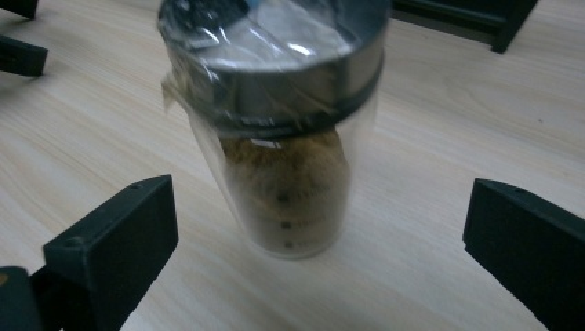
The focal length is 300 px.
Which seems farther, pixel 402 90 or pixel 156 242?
pixel 402 90

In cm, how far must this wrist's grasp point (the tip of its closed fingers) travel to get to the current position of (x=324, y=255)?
5.1

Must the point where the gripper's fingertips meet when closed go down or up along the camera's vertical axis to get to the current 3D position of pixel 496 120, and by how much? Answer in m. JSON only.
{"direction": "up", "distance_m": 0.035}

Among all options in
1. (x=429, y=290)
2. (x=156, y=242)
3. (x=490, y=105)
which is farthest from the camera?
(x=490, y=105)

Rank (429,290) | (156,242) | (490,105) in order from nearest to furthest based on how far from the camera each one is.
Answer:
(156,242), (429,290), (490,105)

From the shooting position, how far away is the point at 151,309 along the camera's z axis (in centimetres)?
13.4

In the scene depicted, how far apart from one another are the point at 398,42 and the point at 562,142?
0.425ft

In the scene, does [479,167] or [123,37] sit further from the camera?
[123,37]

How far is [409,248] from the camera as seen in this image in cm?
14.7

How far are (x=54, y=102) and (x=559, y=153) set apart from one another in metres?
0.329

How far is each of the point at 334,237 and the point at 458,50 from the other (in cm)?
18.6

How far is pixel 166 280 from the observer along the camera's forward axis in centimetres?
14.1

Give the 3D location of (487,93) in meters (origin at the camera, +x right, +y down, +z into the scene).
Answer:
(0.135, -0.050, 0.205)

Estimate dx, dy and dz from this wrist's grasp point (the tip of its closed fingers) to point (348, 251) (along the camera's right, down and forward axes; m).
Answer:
(0.019, 0.036, 0.035)

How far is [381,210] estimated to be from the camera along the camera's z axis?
15.9cm

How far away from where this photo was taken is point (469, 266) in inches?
5.56

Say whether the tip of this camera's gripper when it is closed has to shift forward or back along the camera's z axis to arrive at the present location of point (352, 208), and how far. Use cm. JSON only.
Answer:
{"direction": "forward", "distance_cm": 4.7}

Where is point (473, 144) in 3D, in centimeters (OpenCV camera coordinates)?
(11.1, -1.3, 18.2)

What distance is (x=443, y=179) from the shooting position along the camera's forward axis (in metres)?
0.168

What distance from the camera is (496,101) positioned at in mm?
201

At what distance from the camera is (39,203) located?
168 millimetres

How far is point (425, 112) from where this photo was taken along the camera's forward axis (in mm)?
197

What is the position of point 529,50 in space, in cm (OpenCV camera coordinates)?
(18.3, -8.9, 22.9)

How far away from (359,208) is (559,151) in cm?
12.8

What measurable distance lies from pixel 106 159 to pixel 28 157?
0.053 metres

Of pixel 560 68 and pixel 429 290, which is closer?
pixel 429 290

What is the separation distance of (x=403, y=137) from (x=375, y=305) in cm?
10.1
